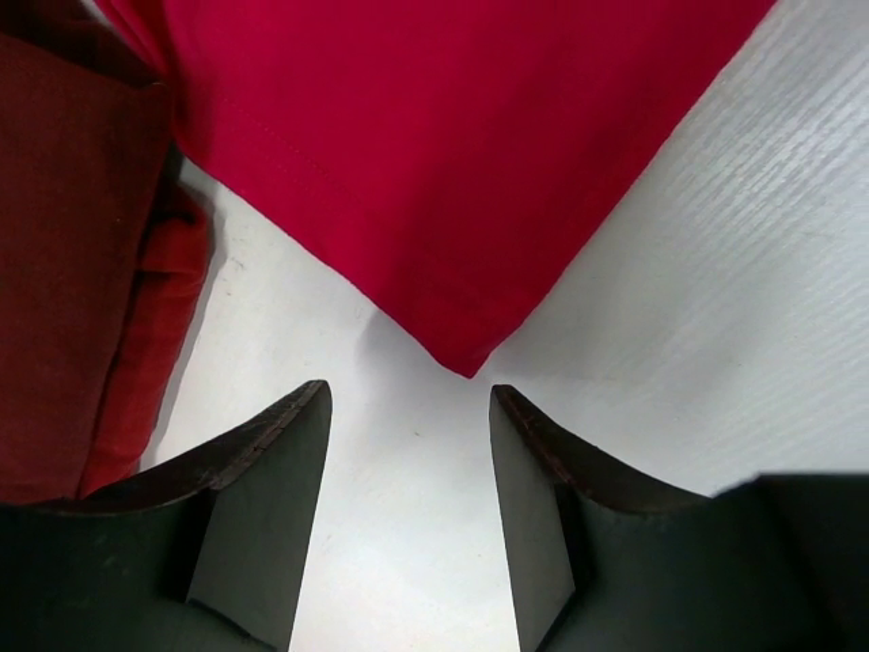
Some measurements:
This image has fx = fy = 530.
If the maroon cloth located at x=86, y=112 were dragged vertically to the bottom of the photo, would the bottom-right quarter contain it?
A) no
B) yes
A
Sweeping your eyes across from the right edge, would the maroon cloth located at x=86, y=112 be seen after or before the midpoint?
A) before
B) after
B
